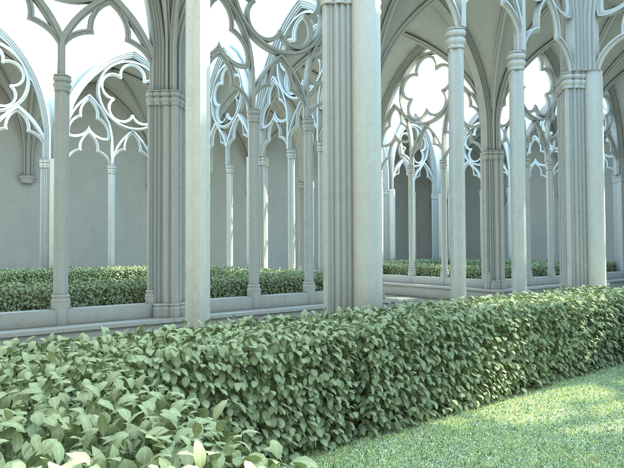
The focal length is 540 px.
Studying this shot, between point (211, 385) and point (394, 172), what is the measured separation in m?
22.0

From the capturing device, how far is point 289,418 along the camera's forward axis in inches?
139

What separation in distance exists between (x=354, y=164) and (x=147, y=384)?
2.93 metres

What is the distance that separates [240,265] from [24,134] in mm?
9974

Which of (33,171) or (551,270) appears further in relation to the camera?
(33,171)

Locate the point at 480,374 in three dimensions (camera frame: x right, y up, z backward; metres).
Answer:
(1.51, -1.26, -4.85)

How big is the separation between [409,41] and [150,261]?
11371 mm

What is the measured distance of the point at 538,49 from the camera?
47.8ft

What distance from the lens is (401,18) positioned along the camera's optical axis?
38.4 ft

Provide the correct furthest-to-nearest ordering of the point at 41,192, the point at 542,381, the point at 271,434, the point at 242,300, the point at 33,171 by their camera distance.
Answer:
the point at 33,171 > the point at 41,192 > the point at 242,300 > the point at 542,381 > the point at 271,434

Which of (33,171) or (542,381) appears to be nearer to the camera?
(542,381)

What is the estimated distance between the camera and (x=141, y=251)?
21539mm

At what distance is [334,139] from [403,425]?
263cm

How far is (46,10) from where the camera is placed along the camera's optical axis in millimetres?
7976

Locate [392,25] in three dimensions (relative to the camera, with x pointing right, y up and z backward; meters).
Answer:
(1.74, 4.51, -11.67)

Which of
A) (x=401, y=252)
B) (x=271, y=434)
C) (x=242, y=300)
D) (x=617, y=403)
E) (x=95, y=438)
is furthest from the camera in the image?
(x=401, y=252)

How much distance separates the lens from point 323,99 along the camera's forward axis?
5198mm

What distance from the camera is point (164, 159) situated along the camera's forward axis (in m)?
8.82

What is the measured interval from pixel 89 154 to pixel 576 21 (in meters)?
17.5

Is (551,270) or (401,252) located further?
(401,252)

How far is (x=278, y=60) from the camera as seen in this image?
34.5 feet

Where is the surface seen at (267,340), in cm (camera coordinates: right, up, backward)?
(-29, -70, -351)

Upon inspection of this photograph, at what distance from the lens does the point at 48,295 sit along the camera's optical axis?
8193 mm
